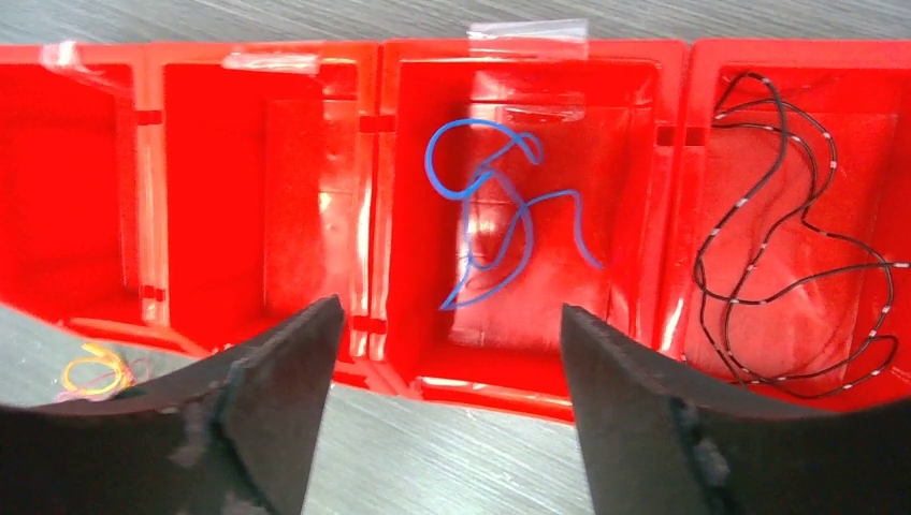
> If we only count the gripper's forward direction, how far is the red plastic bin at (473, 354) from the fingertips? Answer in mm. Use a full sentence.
Only counting the approach direction, the red plastic bin at (473, 354) is forward of the fingertip plane by 49 millimetres.
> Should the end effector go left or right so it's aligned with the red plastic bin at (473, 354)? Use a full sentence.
For alignment with the red plastic bin at (473, 354), the direction of travel is right.
